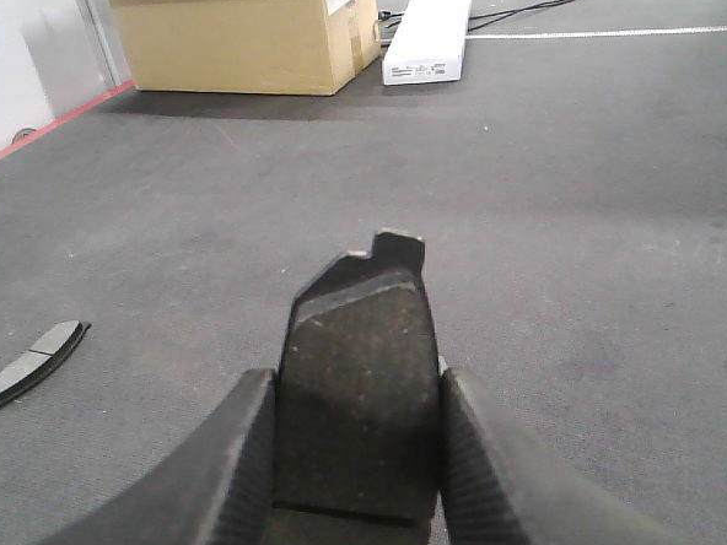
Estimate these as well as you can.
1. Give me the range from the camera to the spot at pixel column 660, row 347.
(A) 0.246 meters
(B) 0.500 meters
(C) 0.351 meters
(B)
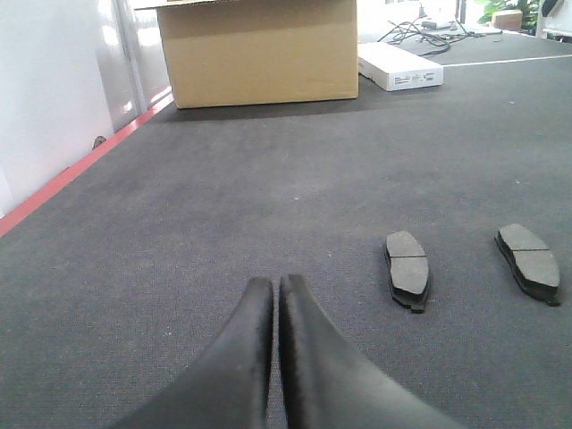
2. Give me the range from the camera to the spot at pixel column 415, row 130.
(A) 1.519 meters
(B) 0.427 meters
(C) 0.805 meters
(C)
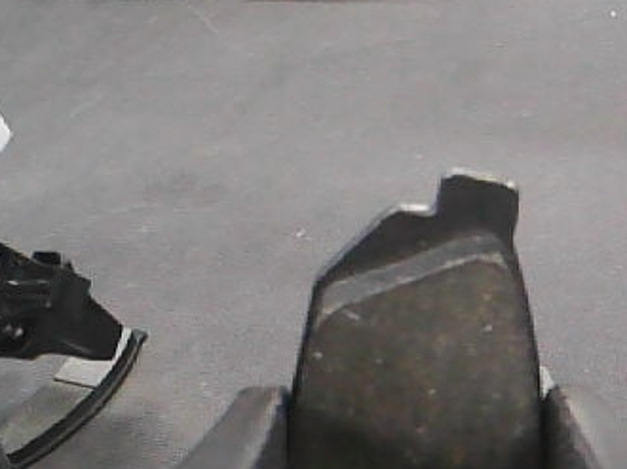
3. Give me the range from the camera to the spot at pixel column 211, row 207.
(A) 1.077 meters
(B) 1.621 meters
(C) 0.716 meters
(C)
